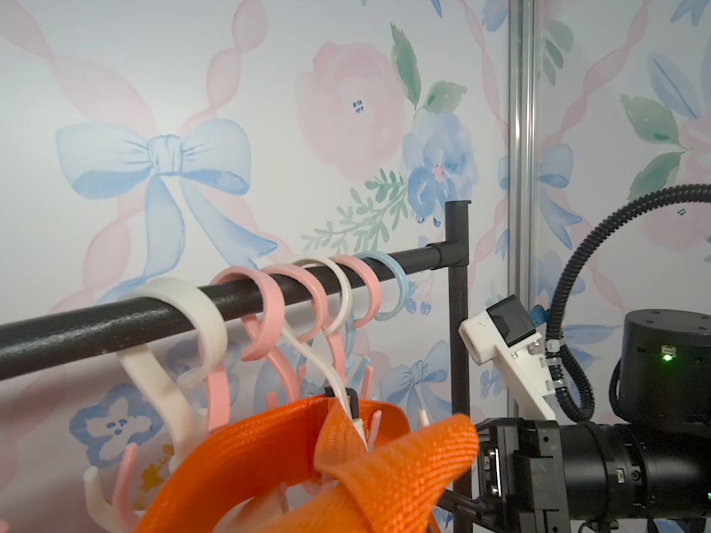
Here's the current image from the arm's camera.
Of the surface at <172, 120> and the surface at <46, 68>, the camera is closer to the surface at <46, 68>.
Depth-wise, of the surface at <440, 399> and the surface at <21, 330>, the nearer is the surface at <21, 330>.
The vector from the surface at <172, 120> to the surface at <314, 189> has a length of 0.141m.
Out of the surface at <132, 165> and the surface at <331, 211>, closest to the camera is the surface at <132, 165>.
